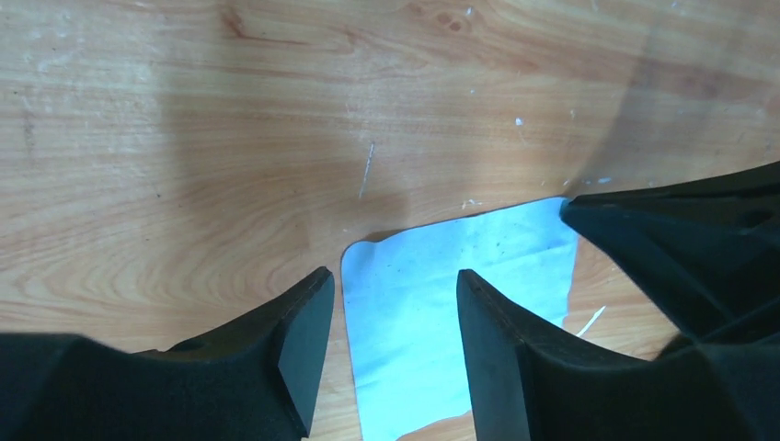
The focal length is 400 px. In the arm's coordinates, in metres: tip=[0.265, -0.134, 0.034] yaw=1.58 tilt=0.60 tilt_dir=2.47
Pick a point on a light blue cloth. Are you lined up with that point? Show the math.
Light blue cloth: at (512, 243)
Spot straight below the gripper: (372, 244)
Offset right in the picture ~ 0.075 m
Offset up in the picture ~ -0.013 m
Picture right, in the arm's axes = (cos(yaw), sin(yaw)) = (cos(1.58), sin(1.58)) = (-0.009, 1.000)
Picture up, in the arm's axes = (-sin(yaw), cos(yaw)) = (-1.000, -0.009)
Move = offset right * picture right + offset up * picture up = 0.075 * (-0.009, 1.000) + (-0.013) * (-1.000, -0.009) = (0.012, 0.075) m
Target = tip + move = (0.265, -0.134) + (0.012, 0.075) = (0.277, -0.059) m
Length of the move = sqrt(0.012**2 + 0.075**2) = 0.076 m
Lined up (within 0.02 m)? 0.076 >= 0.02, so no
